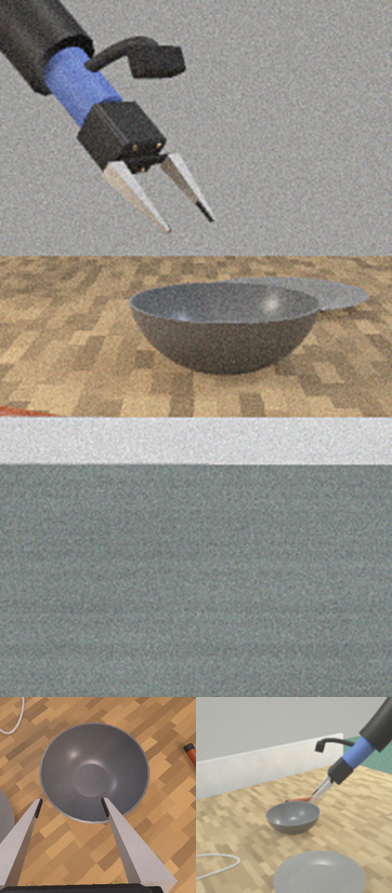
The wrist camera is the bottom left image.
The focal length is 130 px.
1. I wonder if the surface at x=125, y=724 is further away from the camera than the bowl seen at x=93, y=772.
yep
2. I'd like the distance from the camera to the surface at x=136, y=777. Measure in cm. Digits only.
23.8
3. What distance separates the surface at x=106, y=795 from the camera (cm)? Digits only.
25.7
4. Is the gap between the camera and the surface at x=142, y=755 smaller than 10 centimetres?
nope
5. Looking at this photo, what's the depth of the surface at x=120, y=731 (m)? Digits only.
0.234
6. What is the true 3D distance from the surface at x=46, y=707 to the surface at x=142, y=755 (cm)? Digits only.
25.3
